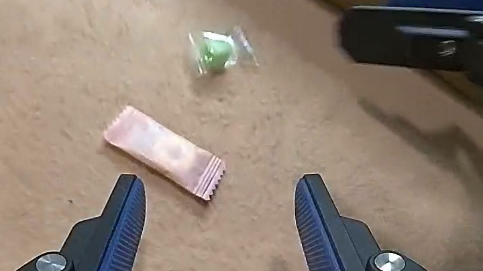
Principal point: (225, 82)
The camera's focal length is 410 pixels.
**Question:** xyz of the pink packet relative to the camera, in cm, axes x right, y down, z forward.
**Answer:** [-3.4, 2.2, 16.3]

